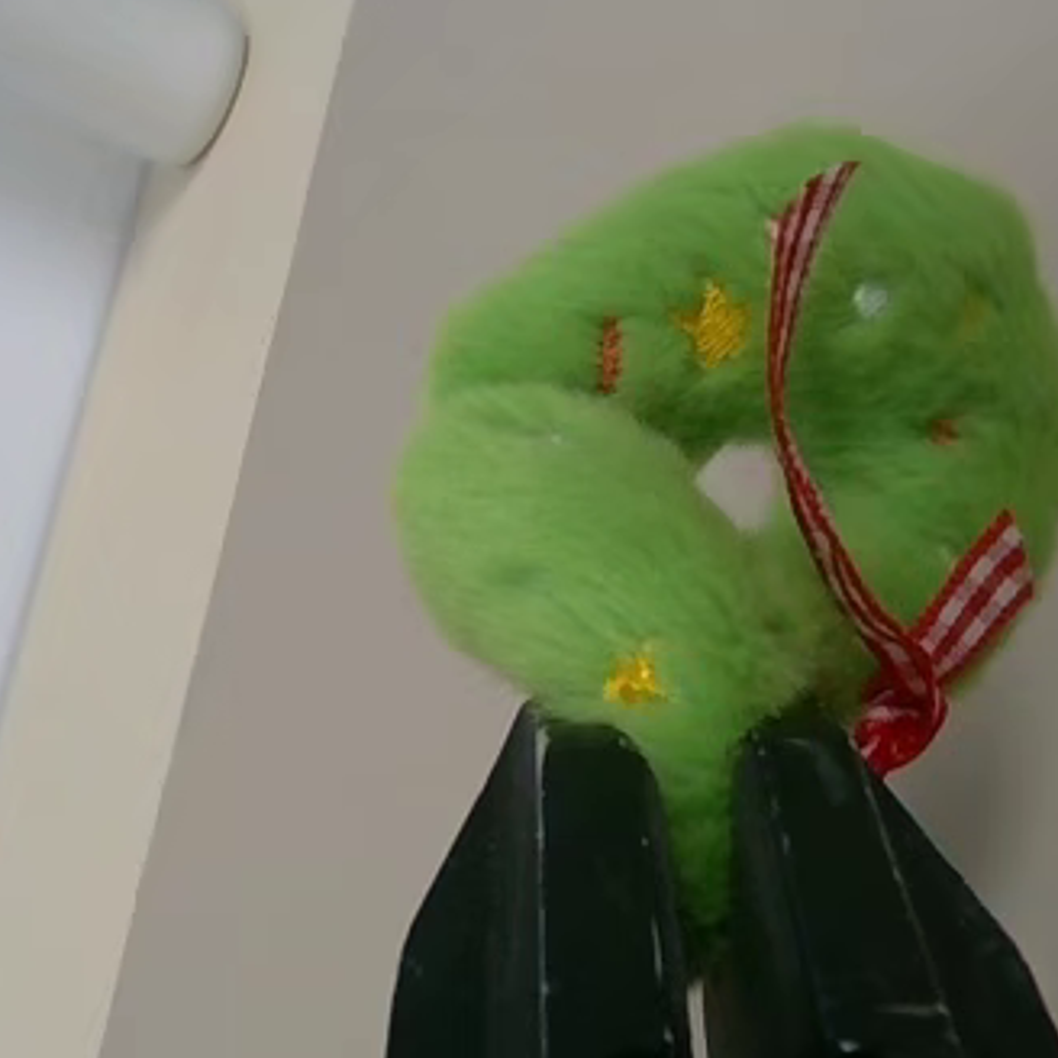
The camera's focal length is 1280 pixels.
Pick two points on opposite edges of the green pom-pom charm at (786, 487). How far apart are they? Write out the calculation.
Physical span ≈ 4.6 cm
Edge pixels: (573, 229), (955, 692)
Span in the image = √((955 − 573)² + (692 − 229)²) = 600 px
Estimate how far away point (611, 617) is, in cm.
8.2
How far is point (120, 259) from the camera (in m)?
0.671
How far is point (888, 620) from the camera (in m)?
0.096
